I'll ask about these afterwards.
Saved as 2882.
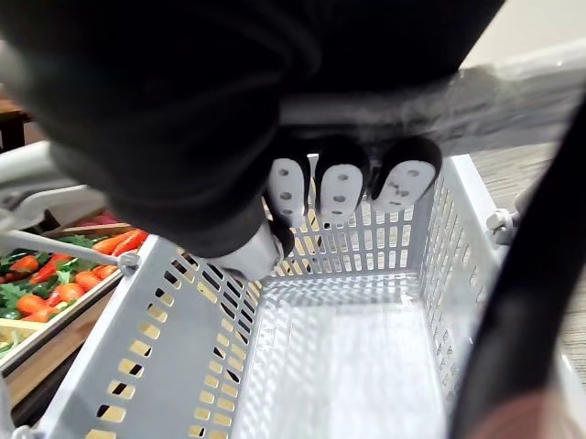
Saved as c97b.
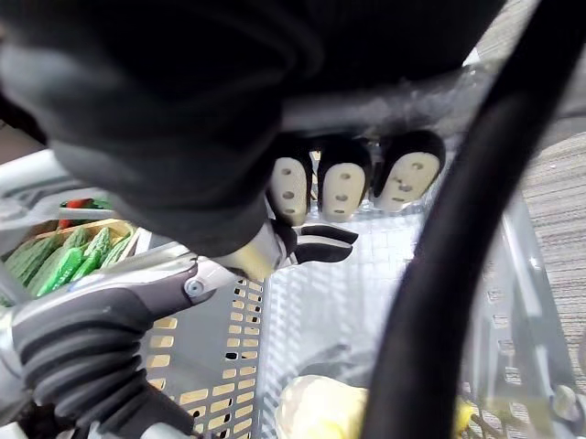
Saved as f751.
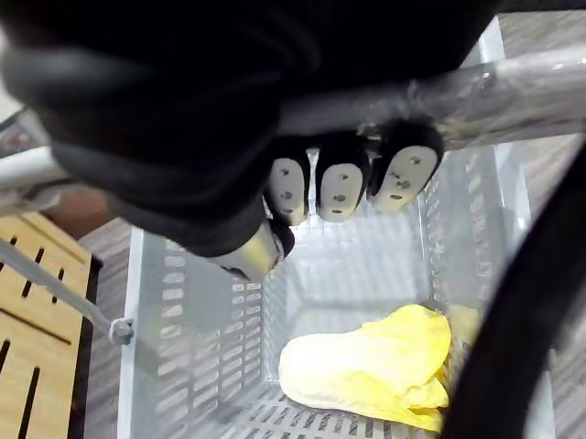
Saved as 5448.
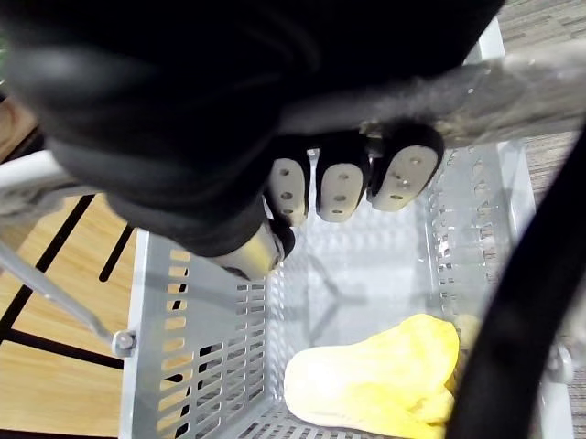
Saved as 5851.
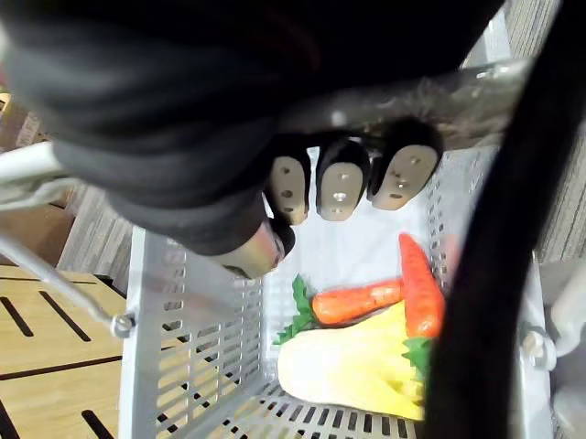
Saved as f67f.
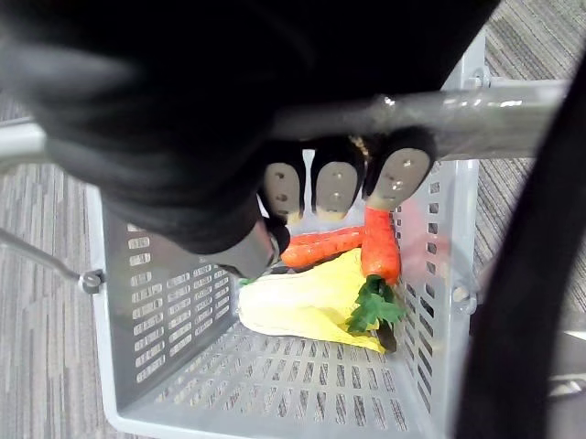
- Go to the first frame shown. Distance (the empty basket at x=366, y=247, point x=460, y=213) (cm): 19.1
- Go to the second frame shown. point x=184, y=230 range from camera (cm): 6.9
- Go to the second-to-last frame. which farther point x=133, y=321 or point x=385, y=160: point x=133, y=321
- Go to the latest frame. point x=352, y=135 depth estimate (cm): 7.7
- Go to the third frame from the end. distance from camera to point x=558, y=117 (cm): 6.8
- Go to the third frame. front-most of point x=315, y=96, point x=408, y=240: point x=315, y=96
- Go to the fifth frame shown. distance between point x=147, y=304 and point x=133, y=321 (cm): 1.4
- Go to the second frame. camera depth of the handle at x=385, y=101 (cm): 6.9
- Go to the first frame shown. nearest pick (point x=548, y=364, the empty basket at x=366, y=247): point x=548, y=364
